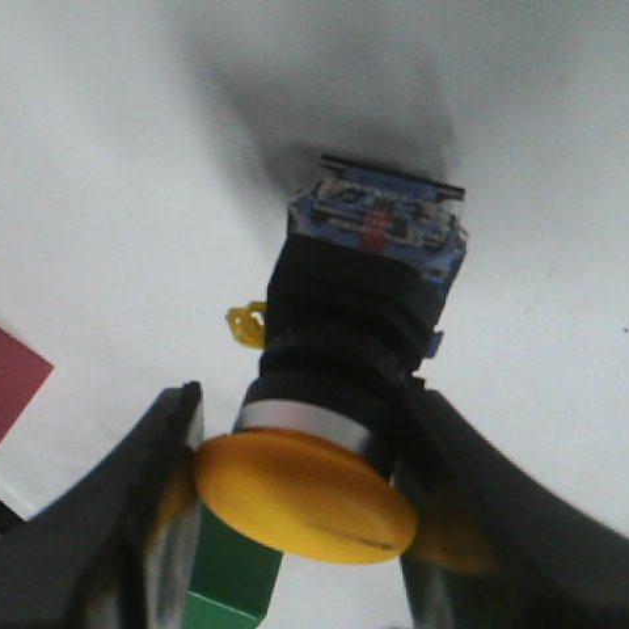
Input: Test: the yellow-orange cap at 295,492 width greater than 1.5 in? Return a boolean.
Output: false
